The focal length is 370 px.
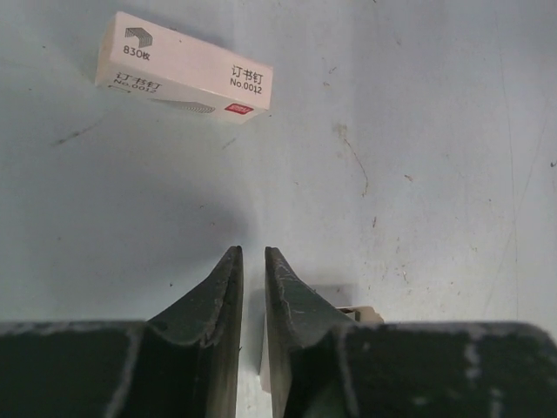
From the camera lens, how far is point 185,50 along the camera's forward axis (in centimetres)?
11.3

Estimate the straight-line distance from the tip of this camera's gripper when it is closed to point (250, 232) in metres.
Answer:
0.014

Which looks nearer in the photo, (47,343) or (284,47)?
(47,343)

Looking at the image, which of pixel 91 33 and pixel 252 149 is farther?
pixel 252 149

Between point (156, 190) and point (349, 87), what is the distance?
11.3cm

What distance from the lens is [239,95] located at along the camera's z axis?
125 mm

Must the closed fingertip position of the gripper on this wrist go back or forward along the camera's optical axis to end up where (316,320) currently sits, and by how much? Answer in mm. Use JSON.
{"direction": "back", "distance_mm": 72}

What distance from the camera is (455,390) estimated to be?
32 millimetres

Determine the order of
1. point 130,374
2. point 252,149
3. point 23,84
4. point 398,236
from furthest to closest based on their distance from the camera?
point 398,236 → point 252,149 → point 23,84 → point 130,374

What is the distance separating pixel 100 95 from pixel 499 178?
267 millimetres

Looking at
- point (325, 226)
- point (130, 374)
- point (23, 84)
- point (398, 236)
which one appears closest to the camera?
point (130, 374)

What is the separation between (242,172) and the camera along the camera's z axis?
0.159 metres

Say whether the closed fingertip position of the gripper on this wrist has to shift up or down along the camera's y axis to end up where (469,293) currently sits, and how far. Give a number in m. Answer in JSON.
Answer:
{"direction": "down", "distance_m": 0.038}

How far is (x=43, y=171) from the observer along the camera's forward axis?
117 millimetres

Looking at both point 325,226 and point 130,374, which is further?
point 325,226

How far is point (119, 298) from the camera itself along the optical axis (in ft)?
0.429

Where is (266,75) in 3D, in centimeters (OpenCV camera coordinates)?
(-0.4, -4.7, 13.1)

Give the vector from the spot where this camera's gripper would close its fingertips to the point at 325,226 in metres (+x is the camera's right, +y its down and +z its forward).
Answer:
(0.033, -0.009, 0.036)

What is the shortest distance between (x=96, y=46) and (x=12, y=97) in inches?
1.27

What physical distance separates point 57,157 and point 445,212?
215mm

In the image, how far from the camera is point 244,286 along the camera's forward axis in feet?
0.523

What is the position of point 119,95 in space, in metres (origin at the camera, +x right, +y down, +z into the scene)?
(-0.057, -0.041, 0.130)

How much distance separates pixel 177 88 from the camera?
0.383 feet

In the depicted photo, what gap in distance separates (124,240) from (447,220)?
19.5 centimetres

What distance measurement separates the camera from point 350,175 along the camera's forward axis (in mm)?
194

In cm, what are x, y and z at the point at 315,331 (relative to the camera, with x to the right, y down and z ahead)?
(0.7, 2.3, 7.2)

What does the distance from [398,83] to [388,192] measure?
6.2 cm
